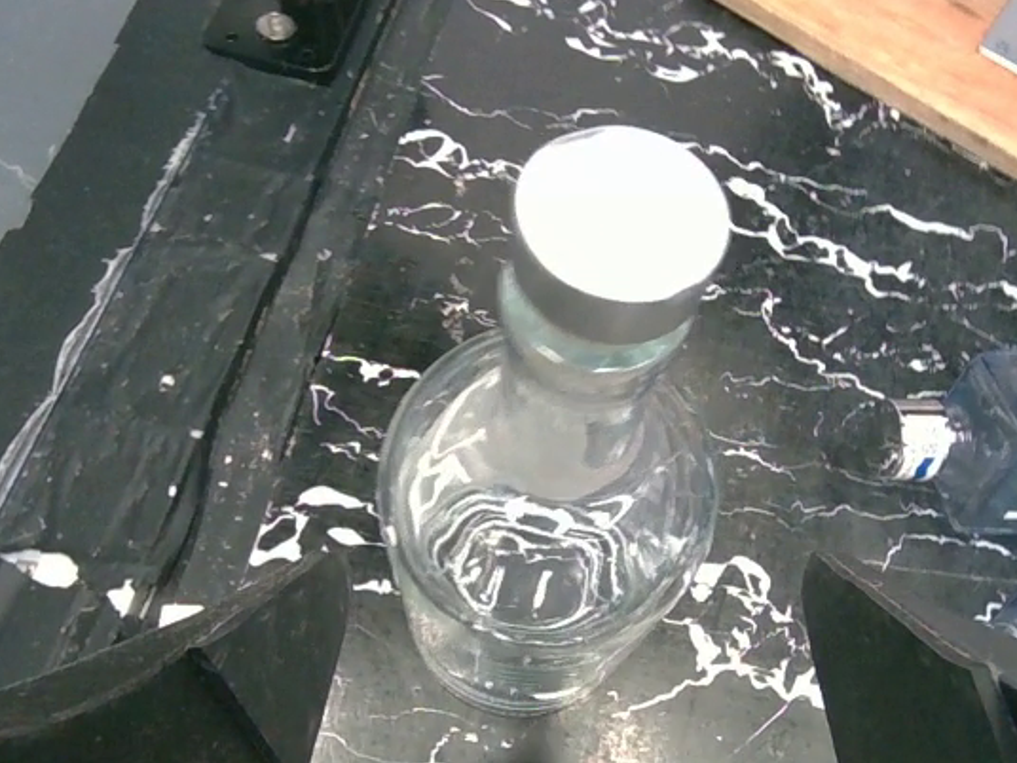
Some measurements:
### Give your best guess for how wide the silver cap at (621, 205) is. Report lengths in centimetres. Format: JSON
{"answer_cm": 3.2}

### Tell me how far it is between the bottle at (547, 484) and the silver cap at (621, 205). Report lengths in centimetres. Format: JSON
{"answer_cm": 7.5}

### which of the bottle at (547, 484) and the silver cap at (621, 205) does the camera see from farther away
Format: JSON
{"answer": "bottle"}

